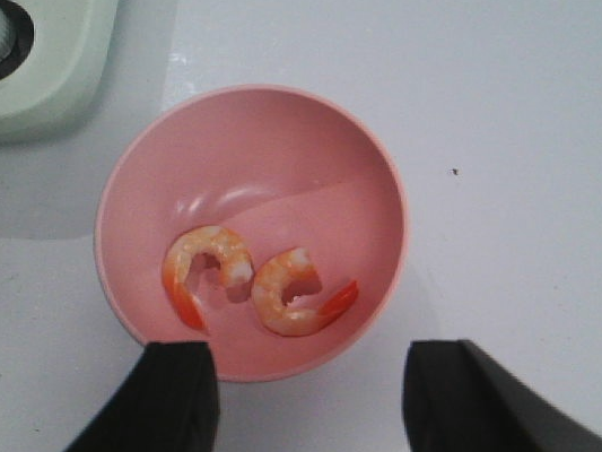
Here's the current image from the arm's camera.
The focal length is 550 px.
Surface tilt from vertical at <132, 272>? About 16°
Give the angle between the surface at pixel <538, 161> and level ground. About 0°
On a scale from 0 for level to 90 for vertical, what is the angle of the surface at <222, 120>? About 69°
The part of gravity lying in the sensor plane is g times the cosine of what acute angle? About 70°
